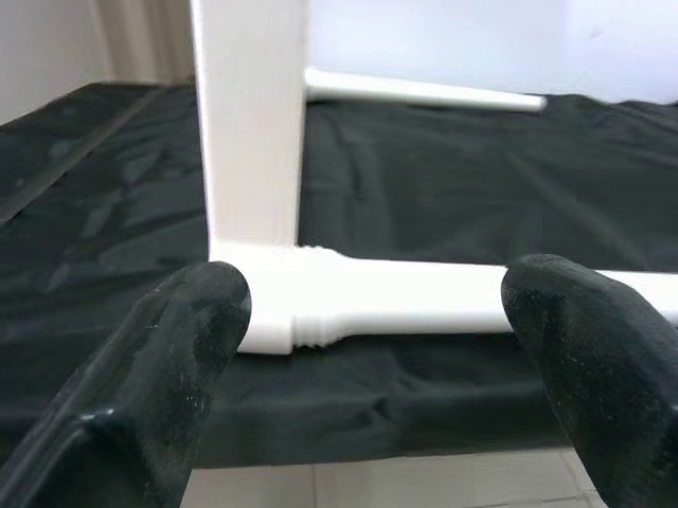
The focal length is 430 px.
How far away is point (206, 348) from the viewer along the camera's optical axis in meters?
0.078

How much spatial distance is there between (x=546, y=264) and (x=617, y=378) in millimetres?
30

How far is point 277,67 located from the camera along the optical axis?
0.165 metres

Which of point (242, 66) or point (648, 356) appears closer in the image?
point (648, 356)

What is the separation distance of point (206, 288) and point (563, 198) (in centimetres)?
36.6

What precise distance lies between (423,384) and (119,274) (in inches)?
6.69

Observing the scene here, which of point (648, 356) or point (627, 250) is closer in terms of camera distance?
point (648, 356)

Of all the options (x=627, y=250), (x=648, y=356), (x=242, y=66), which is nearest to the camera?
(x=648, y=356)

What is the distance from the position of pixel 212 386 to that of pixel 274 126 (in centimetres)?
12.2

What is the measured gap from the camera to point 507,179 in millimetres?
403

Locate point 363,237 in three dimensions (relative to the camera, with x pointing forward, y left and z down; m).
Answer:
(0.299, -0.015, -0.012)

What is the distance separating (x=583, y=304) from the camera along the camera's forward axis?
2.92 inches

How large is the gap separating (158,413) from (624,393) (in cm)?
6.8

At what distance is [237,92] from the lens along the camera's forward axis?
0.552ft

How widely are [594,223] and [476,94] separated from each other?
0.366 meters

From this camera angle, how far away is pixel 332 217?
1.045 feet

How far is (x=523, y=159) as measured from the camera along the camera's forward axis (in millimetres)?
450

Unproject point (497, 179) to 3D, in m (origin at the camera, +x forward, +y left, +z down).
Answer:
(0.401, -0.144, -0.071)

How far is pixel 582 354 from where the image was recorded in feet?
0.239

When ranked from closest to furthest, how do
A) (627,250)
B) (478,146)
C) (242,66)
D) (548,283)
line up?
(548,283) → (242,66) → (627,250) → (478,146)

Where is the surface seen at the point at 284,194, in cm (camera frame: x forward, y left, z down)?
(18.9, 2.5, -2.7)

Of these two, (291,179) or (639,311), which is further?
(291,179)

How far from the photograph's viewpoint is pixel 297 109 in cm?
17.5
